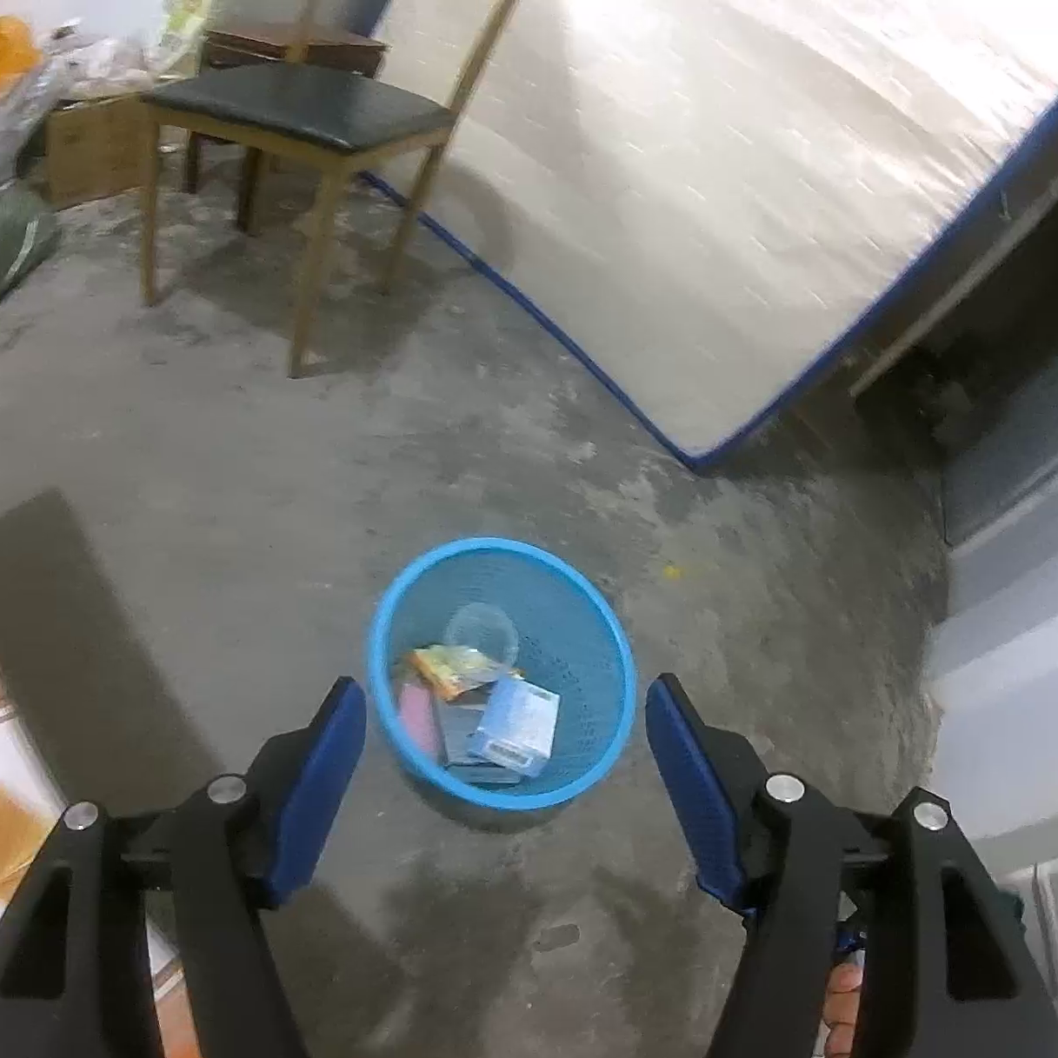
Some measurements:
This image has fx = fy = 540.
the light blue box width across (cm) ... 7.4
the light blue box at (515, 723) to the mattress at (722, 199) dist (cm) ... 92.7
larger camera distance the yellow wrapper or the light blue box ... yellow wrapper
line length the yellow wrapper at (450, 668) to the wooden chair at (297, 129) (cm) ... 67.4
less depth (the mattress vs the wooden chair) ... wooden chair
